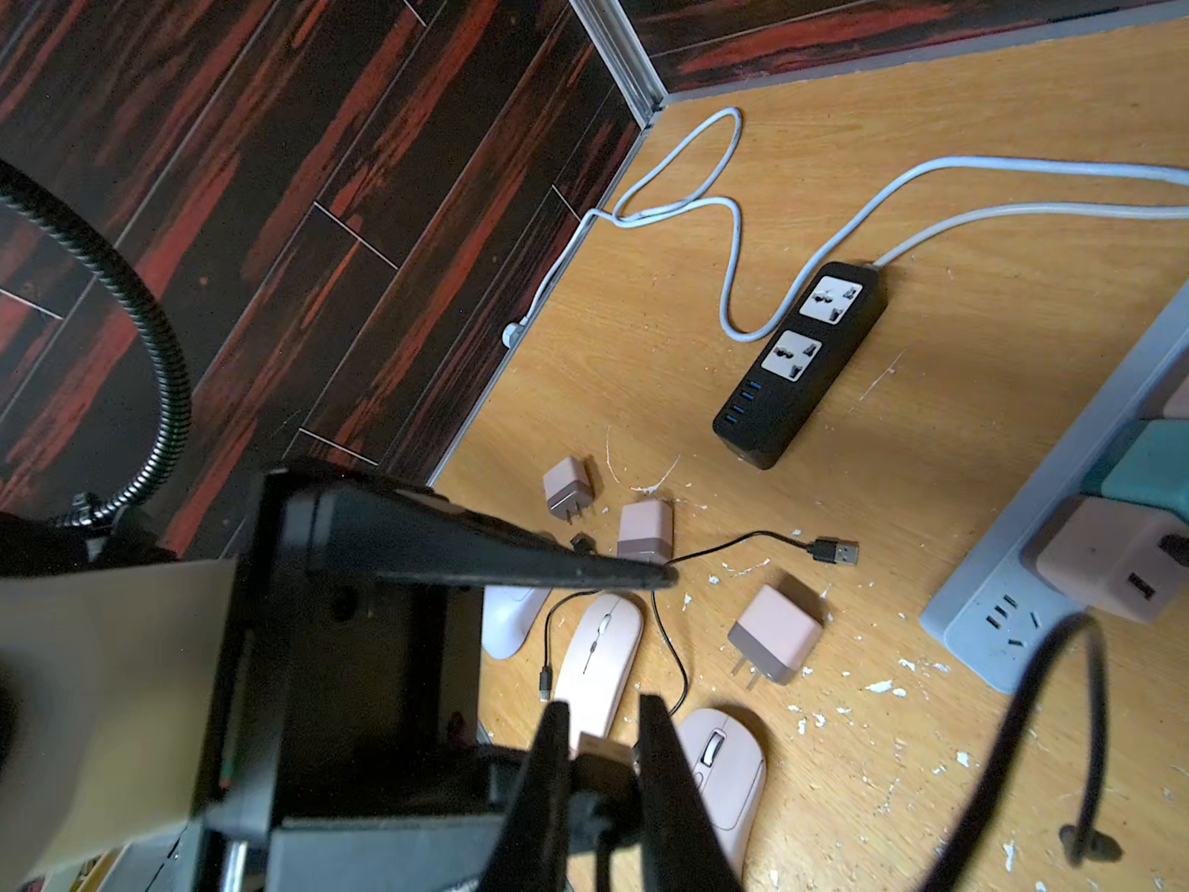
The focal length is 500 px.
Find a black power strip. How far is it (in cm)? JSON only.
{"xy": [829, 320], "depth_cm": 37.4}
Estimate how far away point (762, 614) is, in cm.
32.6
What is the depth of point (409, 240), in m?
0.631
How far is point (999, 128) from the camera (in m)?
0.385
